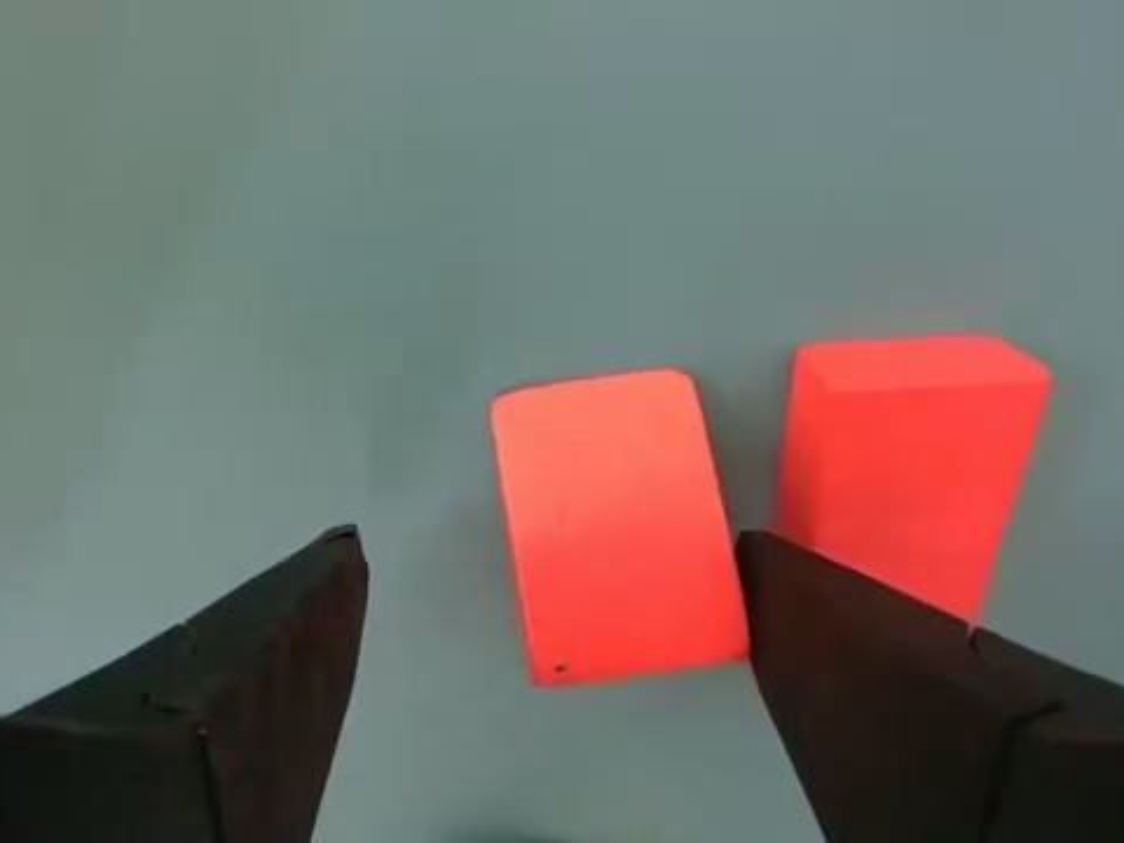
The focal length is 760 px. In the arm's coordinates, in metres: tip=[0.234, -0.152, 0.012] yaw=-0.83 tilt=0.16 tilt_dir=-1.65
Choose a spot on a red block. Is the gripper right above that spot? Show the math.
Red block: pixel (621, 539)
Where the gripper would land: (554, 560)
Offset right in the image ≈ 0.007 m
Offset up in the image ≈ 0.009 m
Image right, in the arm's axes = (cos(yaw), sin(yaw)) = (cos(-0.83), sin(-0.83)) = (0.675, -0.738)
Image up, in the arm's axes = (-sin(yaw), cos(yaw)) = (0.738, 0.675)
Move = offset right · image right + offset up · image up = 0.007 · (0.675, -0.738) + 0.009 · (0.738, 0.675) = (0.011, 0.001) m
Target = tip + move = (0.234, -0.152) + (0.011, 0.001) = (0.245, -0.151) m
Length of the move = √(0.011² + 0.001²) = 0.011 m
Lined up (within 0.02 m)? 0.011 < 0.02, so yes
